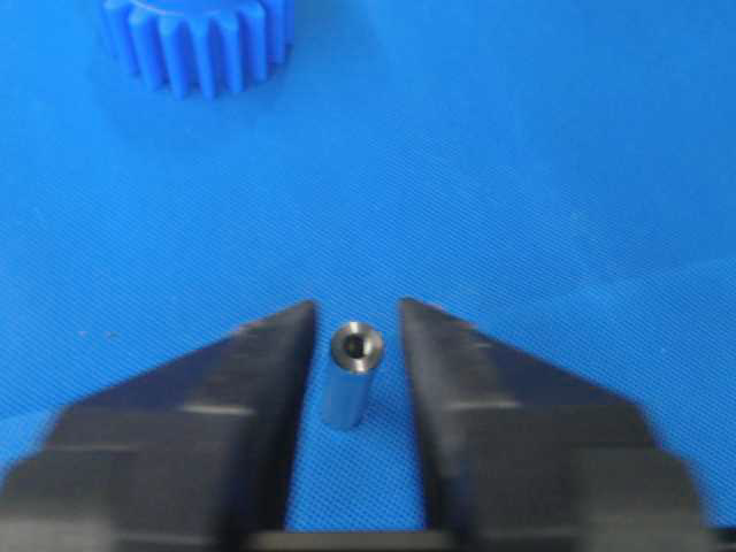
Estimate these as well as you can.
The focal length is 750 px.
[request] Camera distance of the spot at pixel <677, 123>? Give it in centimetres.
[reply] 26.5 centimetres
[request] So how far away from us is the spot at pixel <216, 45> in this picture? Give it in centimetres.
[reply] 23.3 centimetres
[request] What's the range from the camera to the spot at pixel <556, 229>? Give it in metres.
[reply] 0.239 metres
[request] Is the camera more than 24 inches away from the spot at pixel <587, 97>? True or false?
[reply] false
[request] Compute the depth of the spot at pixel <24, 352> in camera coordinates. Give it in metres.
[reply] 0.203 metres
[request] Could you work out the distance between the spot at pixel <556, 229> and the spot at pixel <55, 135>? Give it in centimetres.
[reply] 16.2 centimetres
